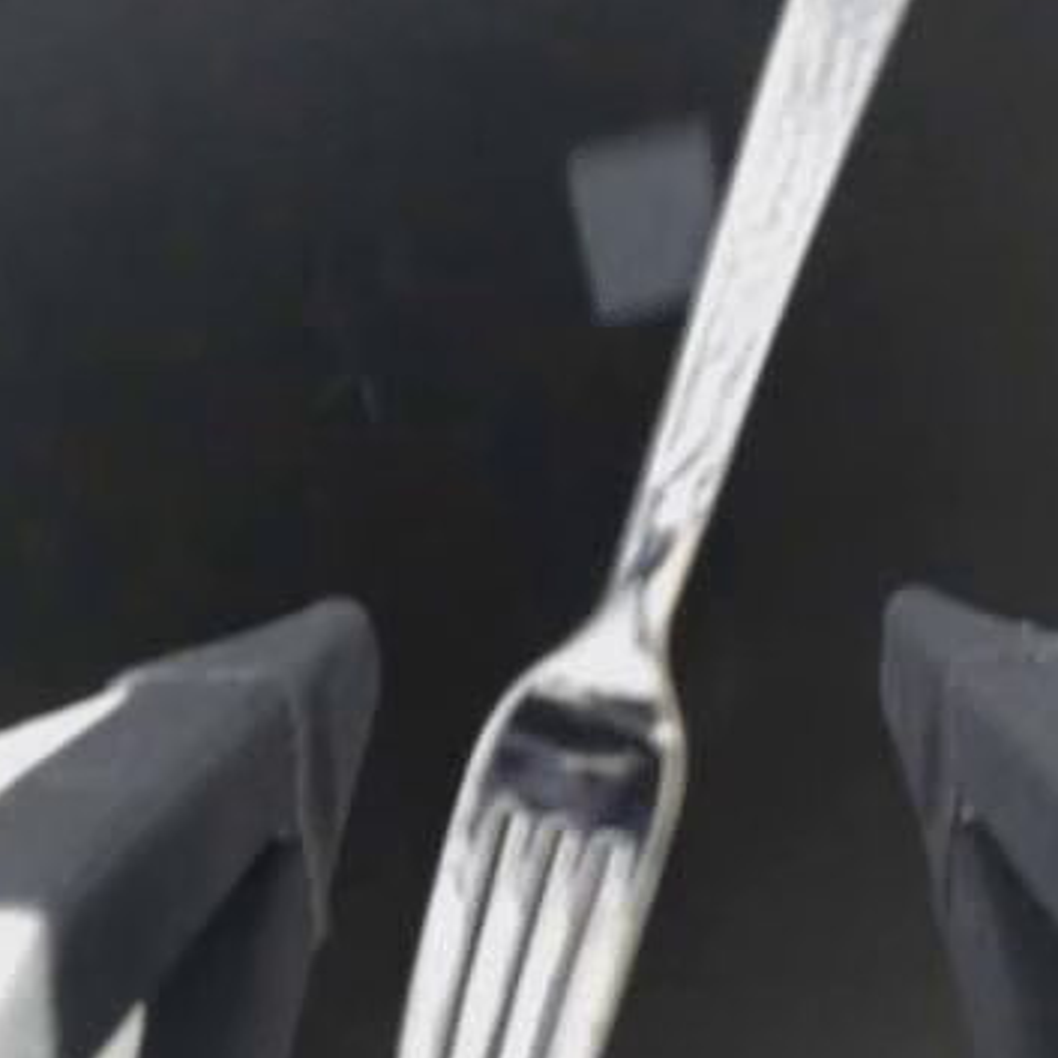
Width of the tape square @ (642, 220) greater than 0.29 in?
a) No b) Yes
b
Give me the range from the camera to the fork @ (621, 714).
a) 16.9 in b) 29.2 in c) 9.8 in
c
Where along the depth axis is the tape square @ (642, 220), counting from the camera?
a) 9.7 in b) 6.1 in c) 15.5 in
a
